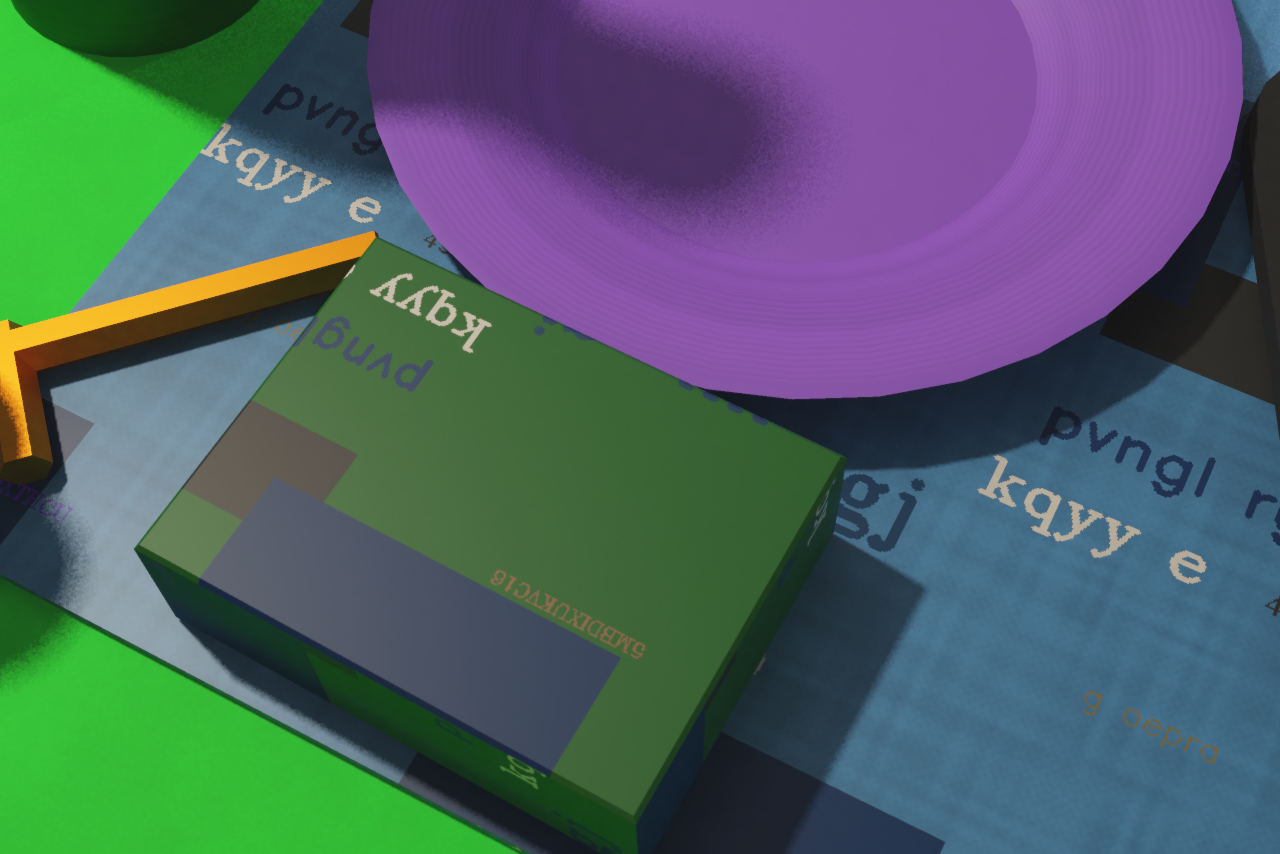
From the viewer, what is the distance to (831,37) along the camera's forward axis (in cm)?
34.9

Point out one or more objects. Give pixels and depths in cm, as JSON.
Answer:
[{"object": "box", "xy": [500, 544], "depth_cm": 26.8}]

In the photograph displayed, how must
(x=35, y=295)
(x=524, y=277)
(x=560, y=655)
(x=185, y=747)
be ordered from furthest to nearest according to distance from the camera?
(x=35, y=295) → (x=524, y=277) → (x=185, y=747) → (x=560, y=655)

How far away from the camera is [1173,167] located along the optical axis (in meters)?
0.319

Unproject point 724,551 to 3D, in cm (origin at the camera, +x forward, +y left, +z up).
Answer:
(26.7, -1.3, -1.9)

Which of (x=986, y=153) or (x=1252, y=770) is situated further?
(x=986, y=153)

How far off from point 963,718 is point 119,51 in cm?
21.4

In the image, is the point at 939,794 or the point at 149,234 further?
the point at 149,234

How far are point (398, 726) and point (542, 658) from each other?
1.19 inches

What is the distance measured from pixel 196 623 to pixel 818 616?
0.103 meters

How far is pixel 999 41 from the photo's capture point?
0.347 m

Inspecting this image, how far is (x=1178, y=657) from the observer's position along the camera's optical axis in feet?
0.940

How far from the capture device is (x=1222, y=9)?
33.5 cm

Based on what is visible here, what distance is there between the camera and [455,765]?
0.274 metres

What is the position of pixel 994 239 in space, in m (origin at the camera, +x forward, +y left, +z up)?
(0.318, -0.064, 0.034)

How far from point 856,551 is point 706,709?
0.051m

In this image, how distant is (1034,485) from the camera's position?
303mm

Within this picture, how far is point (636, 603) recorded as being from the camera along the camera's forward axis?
0.263 m
